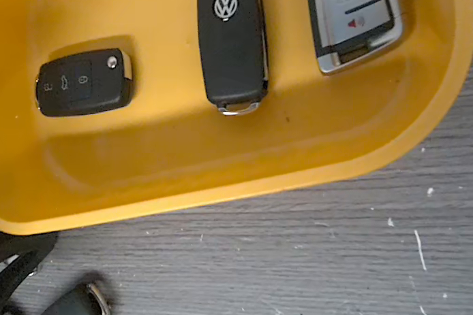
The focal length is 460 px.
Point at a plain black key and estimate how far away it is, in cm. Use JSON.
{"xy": [230, 43], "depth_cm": 22.9}
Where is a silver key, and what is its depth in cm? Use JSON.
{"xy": [353, 1], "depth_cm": 20.6}
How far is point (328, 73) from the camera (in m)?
0.217
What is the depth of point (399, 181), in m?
0.211
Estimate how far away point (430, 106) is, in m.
0.150
